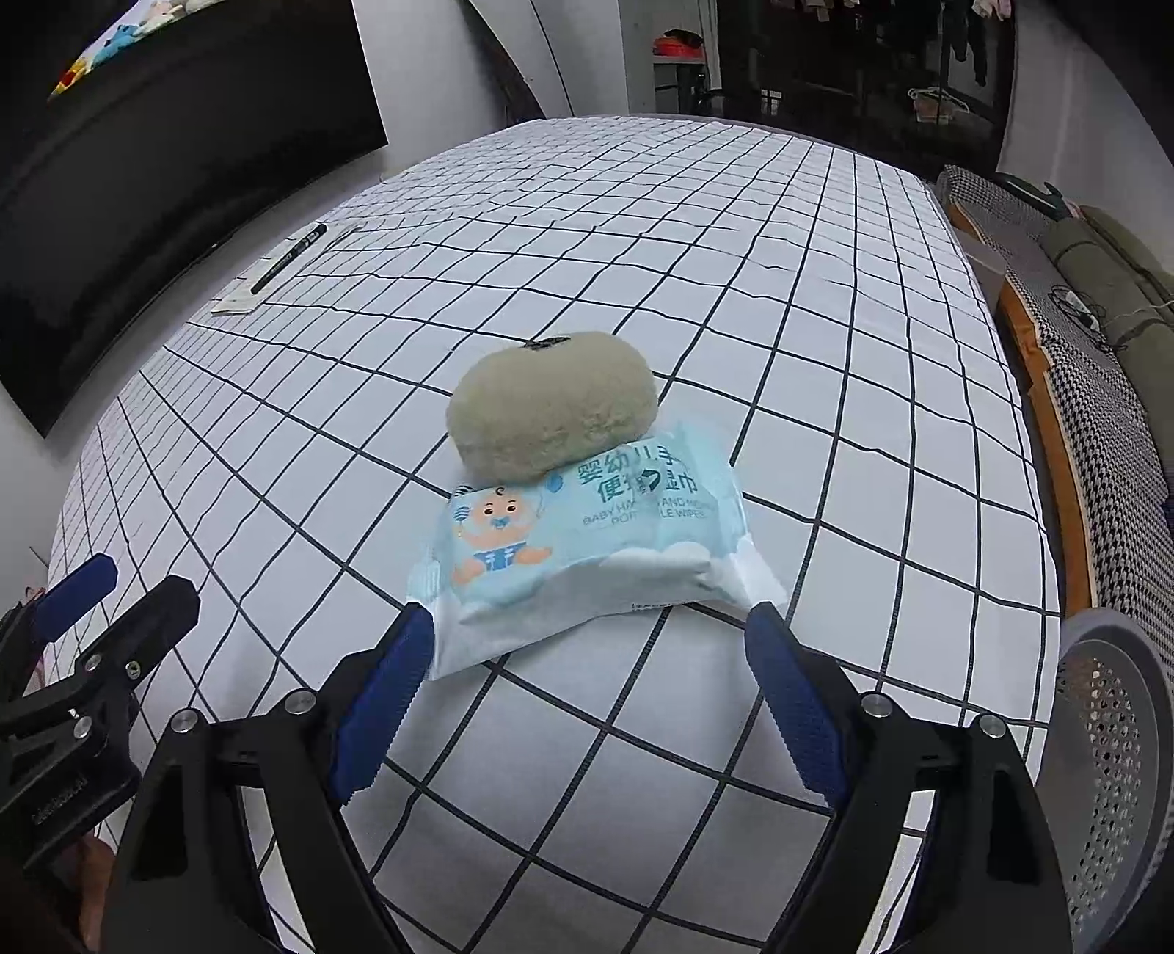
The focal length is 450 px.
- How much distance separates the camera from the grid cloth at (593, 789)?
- Depth: 11.1 centimetres.
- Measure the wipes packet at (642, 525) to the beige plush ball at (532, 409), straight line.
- I'd say 4.5 centimetres.
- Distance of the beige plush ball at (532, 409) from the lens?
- Around 12.8 centimetres.
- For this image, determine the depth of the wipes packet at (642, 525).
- 12.2 centimetres or so.
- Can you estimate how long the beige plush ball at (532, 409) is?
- I'd put the beige plush ball at (532, 409) at 6.5 centimetres.
